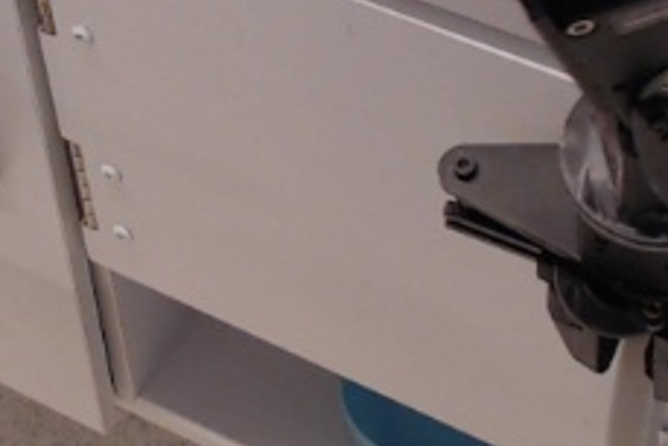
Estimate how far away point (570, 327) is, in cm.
42.7
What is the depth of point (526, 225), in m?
0.401
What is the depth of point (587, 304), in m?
0.409
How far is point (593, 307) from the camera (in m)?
0.409
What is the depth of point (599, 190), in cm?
35.4
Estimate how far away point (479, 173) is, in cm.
40.9
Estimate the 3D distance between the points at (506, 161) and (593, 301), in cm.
3.8
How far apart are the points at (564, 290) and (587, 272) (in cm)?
0.7
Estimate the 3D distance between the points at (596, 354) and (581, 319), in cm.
2.4
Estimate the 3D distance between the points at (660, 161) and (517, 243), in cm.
11.6
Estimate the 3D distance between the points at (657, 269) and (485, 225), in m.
0.054
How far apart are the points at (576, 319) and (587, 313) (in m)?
0.007
